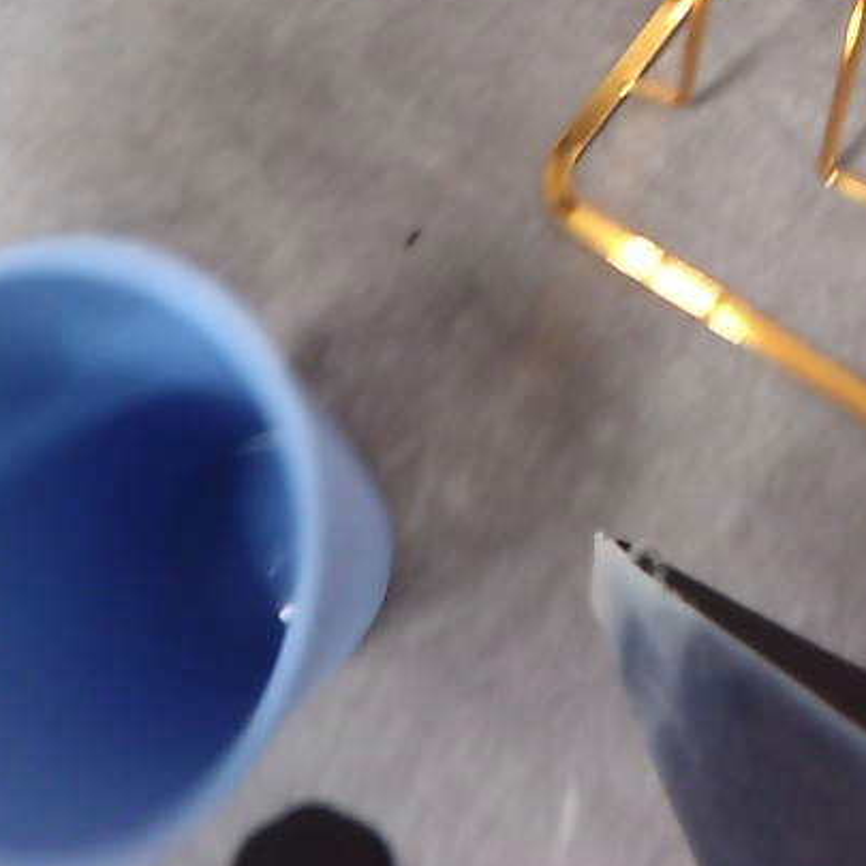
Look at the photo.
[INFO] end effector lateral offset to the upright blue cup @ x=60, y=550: Left 4.7 centimetres.
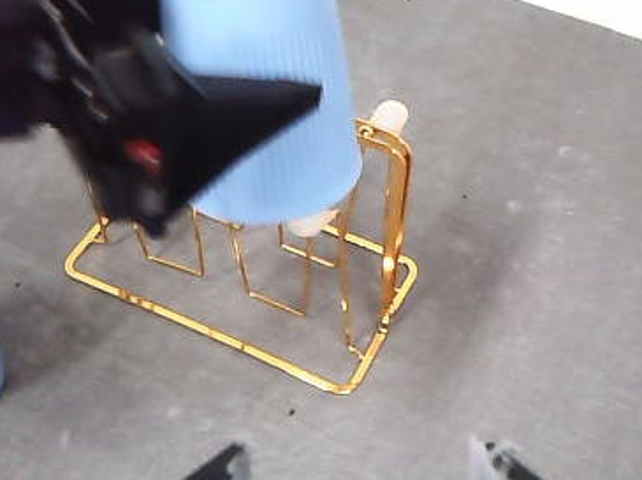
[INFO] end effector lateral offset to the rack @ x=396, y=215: Right 1.3 centimetres.
